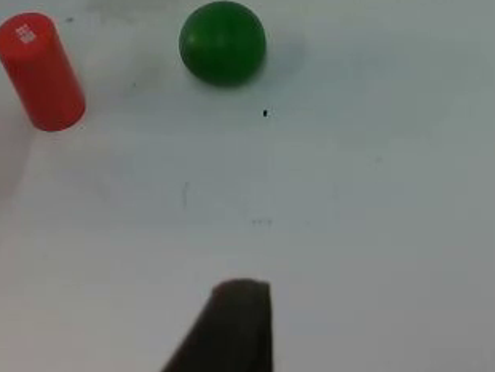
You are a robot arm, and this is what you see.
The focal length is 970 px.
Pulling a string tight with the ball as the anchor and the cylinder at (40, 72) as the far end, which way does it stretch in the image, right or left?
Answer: Left
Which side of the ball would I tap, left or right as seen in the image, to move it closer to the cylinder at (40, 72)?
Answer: Right
